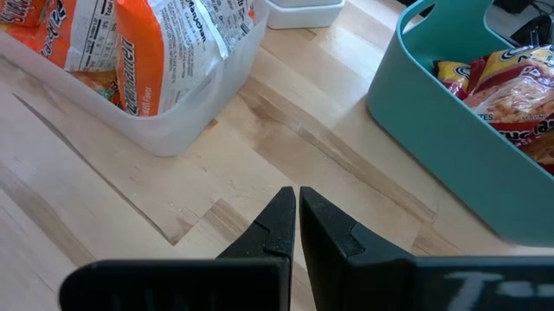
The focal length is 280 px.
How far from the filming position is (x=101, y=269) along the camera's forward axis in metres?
0.036

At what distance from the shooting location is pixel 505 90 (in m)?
0.172

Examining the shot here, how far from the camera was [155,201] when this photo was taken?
7.61 inches

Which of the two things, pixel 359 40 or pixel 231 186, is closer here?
pixel 231 186

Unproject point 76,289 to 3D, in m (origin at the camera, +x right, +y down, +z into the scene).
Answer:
(-0.026, 0.018, 0.037)

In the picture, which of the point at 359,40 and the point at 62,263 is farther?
the point at 359,40

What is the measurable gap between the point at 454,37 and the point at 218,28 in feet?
0.767

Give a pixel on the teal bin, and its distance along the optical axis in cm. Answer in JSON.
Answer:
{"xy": [433, 130], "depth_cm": 19.8}

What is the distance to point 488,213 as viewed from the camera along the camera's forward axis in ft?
0.678

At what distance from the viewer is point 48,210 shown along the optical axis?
18.0cm

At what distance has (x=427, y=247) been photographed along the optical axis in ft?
0.686

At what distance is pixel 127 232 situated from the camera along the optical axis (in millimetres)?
182

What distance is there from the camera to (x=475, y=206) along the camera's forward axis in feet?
0.699

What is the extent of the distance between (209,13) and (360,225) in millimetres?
128

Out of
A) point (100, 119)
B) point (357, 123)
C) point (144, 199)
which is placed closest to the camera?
point (144, 199)

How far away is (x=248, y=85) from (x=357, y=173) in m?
0.118

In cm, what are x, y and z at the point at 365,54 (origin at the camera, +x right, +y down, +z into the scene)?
(9.2, -10.1, 28.6)

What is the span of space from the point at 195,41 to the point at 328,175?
0.139 meters
